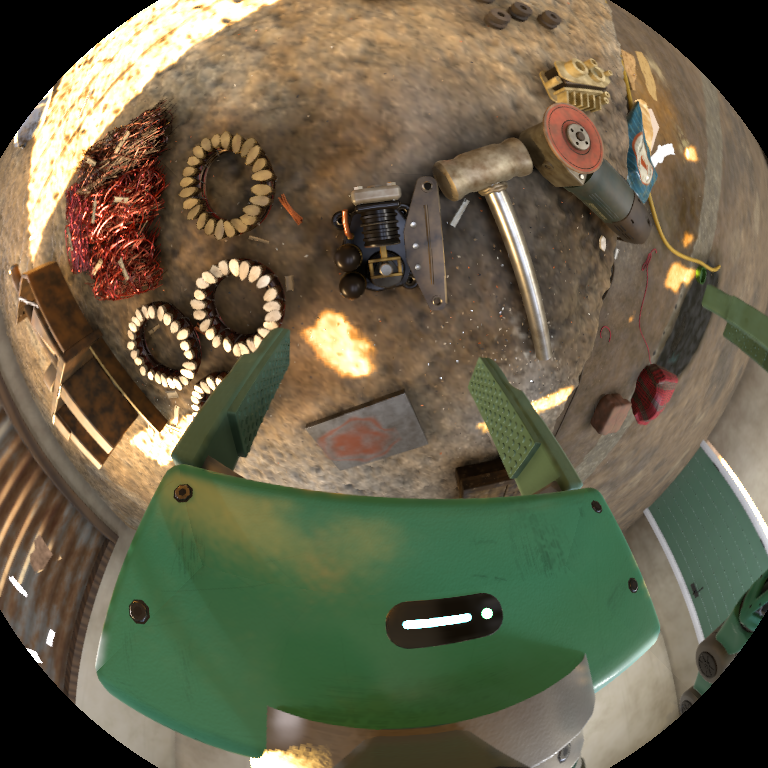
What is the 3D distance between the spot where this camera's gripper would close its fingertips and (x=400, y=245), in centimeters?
15.9

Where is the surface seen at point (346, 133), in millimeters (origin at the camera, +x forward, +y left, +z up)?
(190, 39, 259)

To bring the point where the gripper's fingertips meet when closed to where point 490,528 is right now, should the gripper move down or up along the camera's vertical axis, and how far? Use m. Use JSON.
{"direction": "down", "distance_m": 0.041}

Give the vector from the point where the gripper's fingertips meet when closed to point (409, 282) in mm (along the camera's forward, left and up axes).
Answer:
(124, -26, 94)

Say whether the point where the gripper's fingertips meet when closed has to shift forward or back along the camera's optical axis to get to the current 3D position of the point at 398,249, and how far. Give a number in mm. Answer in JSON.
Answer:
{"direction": "forward", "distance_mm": 100}

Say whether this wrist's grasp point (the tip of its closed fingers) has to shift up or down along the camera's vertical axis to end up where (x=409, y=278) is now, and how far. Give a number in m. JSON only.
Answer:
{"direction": "up", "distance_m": 0.096}

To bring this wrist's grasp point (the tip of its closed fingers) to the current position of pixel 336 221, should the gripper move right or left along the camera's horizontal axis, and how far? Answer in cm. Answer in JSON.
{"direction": "left", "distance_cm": 4.7}

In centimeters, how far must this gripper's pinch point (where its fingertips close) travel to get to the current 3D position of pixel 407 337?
18.9

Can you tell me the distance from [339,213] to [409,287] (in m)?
0.106

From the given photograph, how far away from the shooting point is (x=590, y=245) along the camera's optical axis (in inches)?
9.93

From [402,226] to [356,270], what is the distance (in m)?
0.064

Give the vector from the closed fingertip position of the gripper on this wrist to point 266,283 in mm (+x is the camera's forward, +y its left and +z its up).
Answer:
(105, 124, 92)

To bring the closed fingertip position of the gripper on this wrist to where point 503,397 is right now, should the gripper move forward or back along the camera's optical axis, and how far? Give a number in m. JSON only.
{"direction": "back", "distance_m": 0.029}

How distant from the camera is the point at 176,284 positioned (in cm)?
26.5

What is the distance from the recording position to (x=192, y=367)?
30.0 centimetres

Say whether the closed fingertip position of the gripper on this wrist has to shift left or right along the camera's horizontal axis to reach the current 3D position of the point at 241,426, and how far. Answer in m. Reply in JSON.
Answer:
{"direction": "left", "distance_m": 0.048}

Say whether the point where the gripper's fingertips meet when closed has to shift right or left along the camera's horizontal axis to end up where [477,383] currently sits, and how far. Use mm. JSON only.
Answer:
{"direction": "right", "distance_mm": 52}

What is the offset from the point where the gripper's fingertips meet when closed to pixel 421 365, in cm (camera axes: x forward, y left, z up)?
(20.2, -4.8, 1.1)

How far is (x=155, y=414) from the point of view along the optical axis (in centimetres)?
36.5
